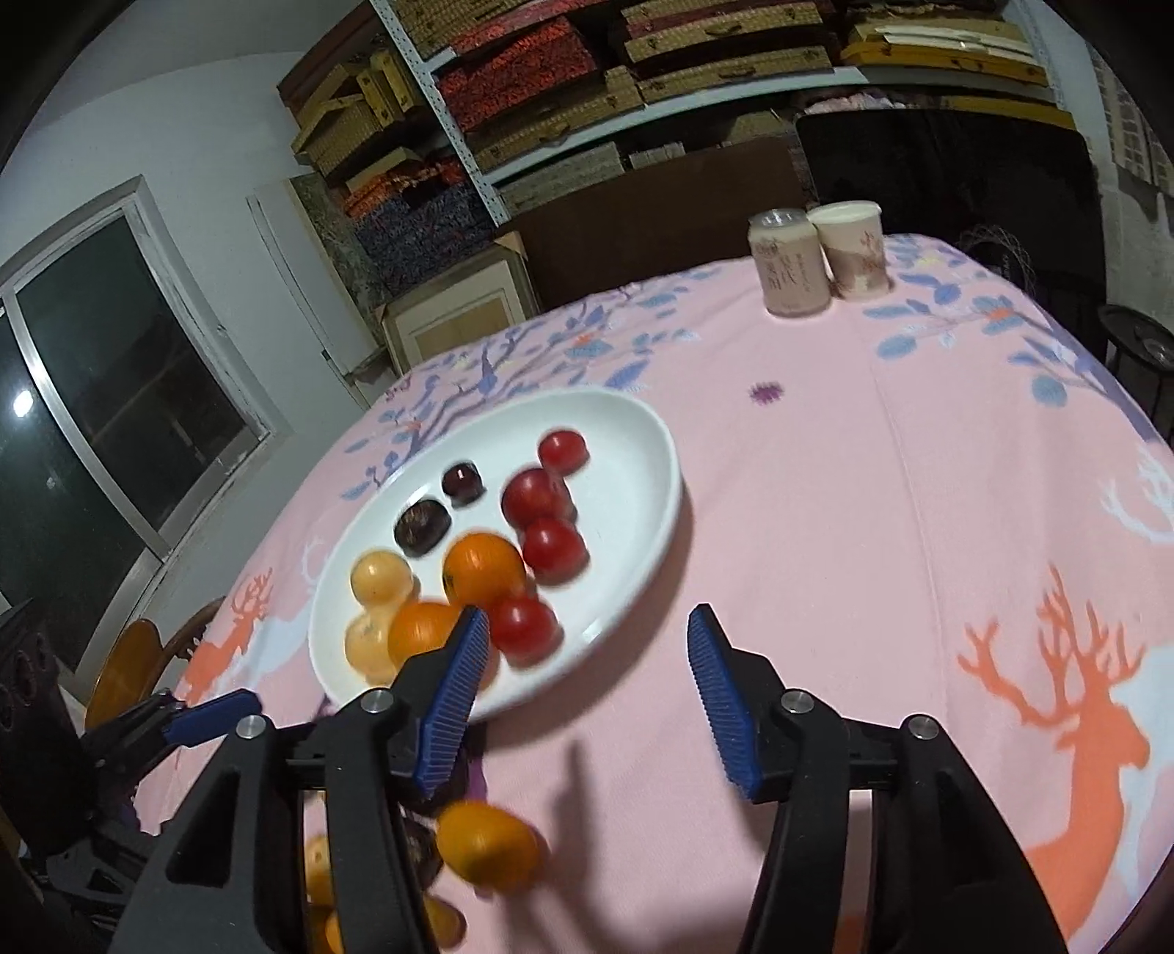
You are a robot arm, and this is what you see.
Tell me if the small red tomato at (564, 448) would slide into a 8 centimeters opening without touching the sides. yes
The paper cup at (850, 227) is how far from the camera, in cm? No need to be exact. approx. 29 centimeters
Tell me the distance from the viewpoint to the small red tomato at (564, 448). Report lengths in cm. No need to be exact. approx. 29 centimeters
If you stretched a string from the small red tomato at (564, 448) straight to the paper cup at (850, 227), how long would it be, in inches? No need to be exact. approx. 12 inches
